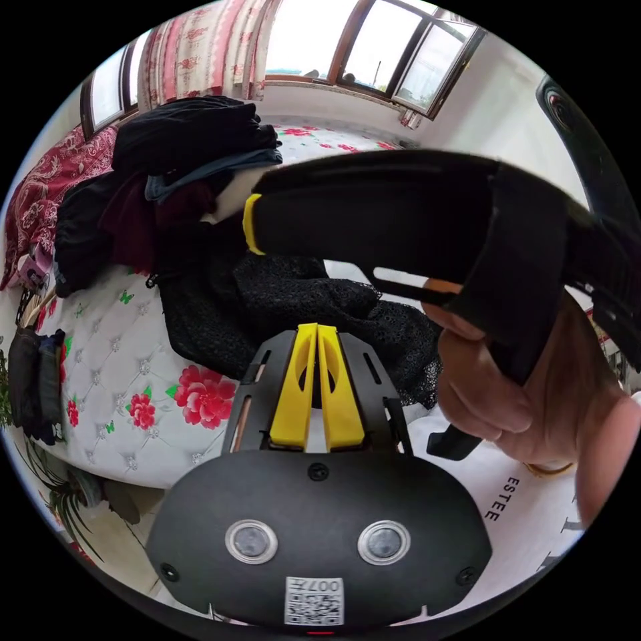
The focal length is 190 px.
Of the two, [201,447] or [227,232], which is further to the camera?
[227,232]

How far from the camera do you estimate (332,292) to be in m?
0.40

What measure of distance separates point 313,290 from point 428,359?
35.5 centimetres

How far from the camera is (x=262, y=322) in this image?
39.1 cm

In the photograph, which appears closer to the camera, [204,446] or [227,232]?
[204,446]

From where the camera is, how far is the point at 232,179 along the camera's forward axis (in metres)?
0.46

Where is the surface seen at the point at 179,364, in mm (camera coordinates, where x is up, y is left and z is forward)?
(-105, 384, 401)

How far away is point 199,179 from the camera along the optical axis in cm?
39.1

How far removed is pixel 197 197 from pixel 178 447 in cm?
71.3

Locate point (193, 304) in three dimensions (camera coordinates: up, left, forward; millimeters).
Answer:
(52, 341, 415)

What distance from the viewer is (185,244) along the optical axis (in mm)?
463

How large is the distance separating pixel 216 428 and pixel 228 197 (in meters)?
0.69

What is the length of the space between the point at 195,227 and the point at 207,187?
134mm

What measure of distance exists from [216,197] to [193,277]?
0.940 ft

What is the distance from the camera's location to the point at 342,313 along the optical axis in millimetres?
382

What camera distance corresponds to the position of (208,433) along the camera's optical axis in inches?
14.08

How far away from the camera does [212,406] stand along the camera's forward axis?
15.26 inches

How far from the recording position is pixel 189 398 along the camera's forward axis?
37.9cm

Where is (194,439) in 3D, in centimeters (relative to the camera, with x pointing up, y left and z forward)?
(-28.0, 31.9, 34.3)

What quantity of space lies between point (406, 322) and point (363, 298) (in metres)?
0.16
